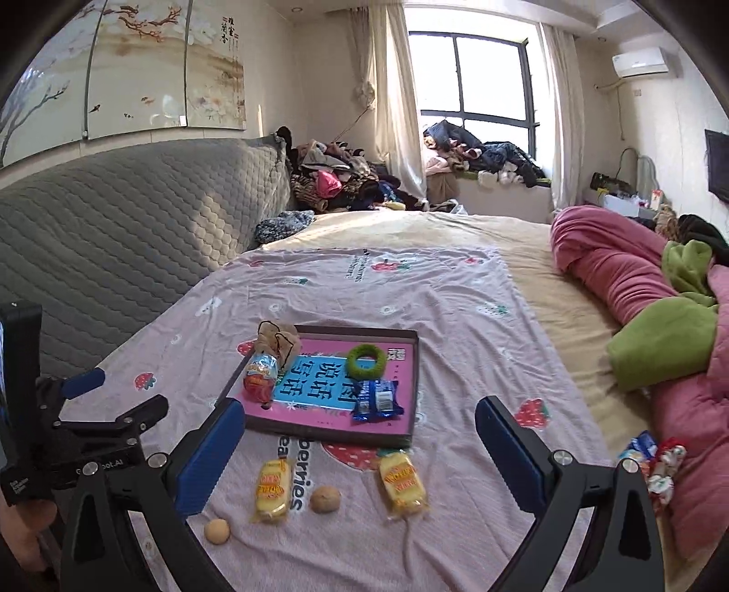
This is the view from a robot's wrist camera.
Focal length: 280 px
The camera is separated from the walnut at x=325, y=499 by 258 mm.
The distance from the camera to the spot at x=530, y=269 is 785 mm.
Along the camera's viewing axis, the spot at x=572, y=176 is 1936 mm out.
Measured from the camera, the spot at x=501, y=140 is 2529 mm away.
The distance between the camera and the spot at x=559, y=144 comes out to 1786 mm.
